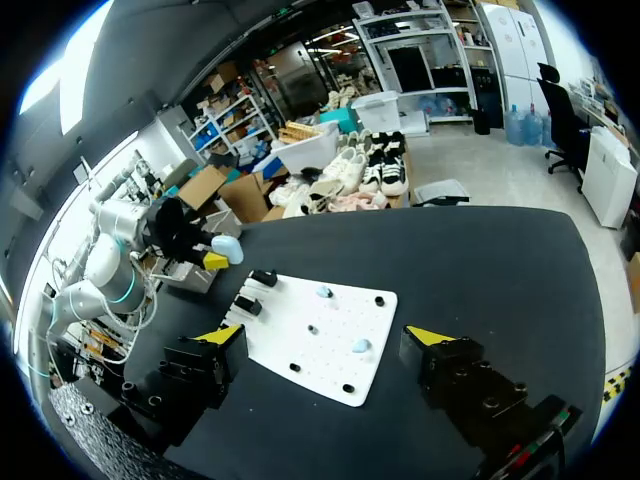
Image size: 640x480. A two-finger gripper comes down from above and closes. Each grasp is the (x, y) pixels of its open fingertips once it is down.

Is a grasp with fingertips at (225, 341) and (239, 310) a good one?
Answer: No

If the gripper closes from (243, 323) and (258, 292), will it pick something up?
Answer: Yes

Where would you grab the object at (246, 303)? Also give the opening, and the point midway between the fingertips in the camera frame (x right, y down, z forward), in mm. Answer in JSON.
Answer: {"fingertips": [[237, 308], [270, 311]], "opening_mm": 83, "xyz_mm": [-127, 104, 347]}

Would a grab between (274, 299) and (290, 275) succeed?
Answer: No

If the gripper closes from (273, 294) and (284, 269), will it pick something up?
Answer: Yes

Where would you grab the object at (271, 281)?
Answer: [[256, 293], [270, 267]]

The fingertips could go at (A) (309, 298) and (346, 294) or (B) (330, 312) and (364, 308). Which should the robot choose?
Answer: A

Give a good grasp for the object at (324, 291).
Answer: [[316, 298], [338, 295]]

